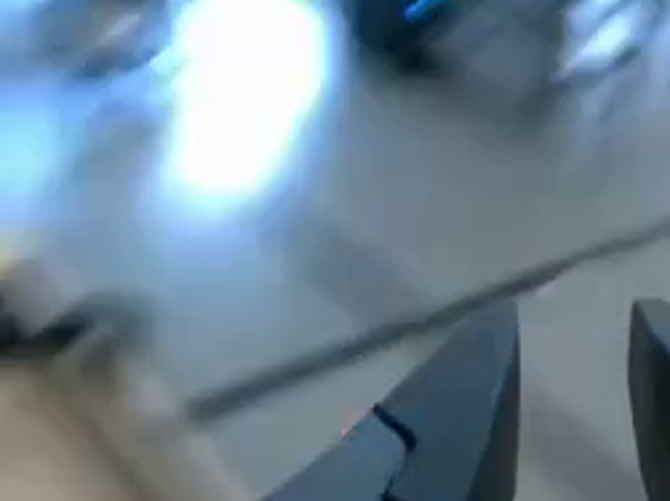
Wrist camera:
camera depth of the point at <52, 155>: 2.796 metres
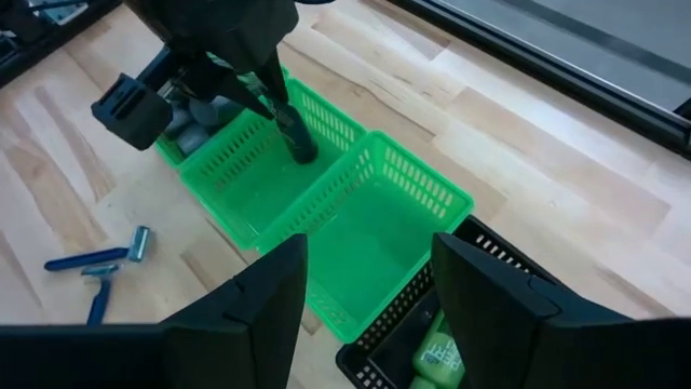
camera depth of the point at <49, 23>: 0.514 metres
